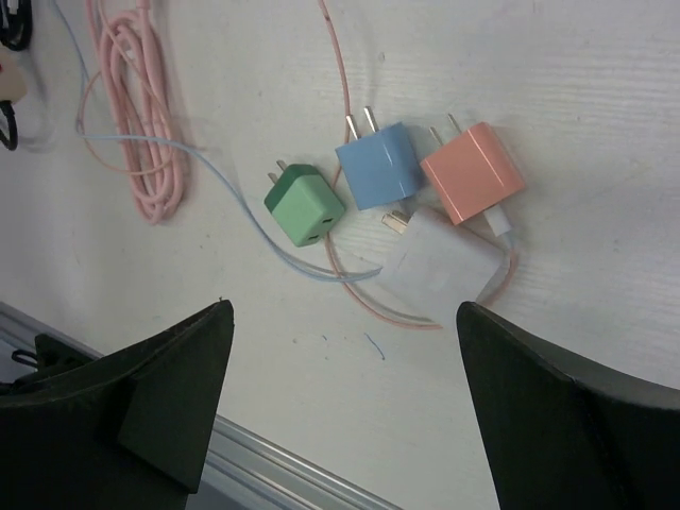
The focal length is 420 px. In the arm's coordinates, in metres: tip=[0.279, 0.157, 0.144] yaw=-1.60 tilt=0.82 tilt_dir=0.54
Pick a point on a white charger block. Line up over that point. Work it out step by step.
White charger block: pixel (440, 266)
Going straight down, the gripper lands at: (439, 259)
Error right in the picture: about 0.000 m
Error up in the picture: about -0.004 m
Picture right, in the arm's axes = (cos(yaw), sin(yaw)) = (cos(-1.60), sin(-1.60)) = (-0.029, -1.000)
Picture up, in the arm's axes = (-sin(yaw), cos(yaw)) = (1.000, -0.029)
Move = error right * picture right + error up * picture up = 0.000 * (-0.029, -1.000) + (-0.004) * (1.000, -0.029) = (-0.004, 0.000) m
Goal = tip + move = (0.279, 0.157) + (-0.004, 0.000) = (0.275, 0.157) m
Length of the move = sqrt((-0.004)^2 + 0.000^2) = 0.004 m
Lined up to begin with (within 0.02 m)? 0.004 < 0.02, so yes
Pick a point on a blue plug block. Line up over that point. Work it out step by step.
Blue plug block: pixel (380, 167)
Going straight down, the gripper lands at: (439, 259)
Error right in the picture: about -0.037 m
Error up in the picture: about 0.051 m
Picture right, in the arm's axes = (cos(yaw), sin(yaw)) = (cos(-1.60), sin(-1.60)) = (-0.029, -1.000)
Picture up, in the arm's axes = (-sin(yaw), cos(yaw)) = (1.000, -0.029)
Move = error right * picture right + error up * picture up = -0.037 * (-0.029, -1.000) + 0.051 * (1.000, -0.029) = (0.052, 0.036) m
Goal = tip + move = (0.279, 0.157) + (0.052, 0.036) = (0.331, 0.193) m
Length of the move = sqrt(0.052^2 + 0.036^2) = 0.063 m
Lined up to begin with (within 0.02 m)? 0.063 >= 0.02, so no
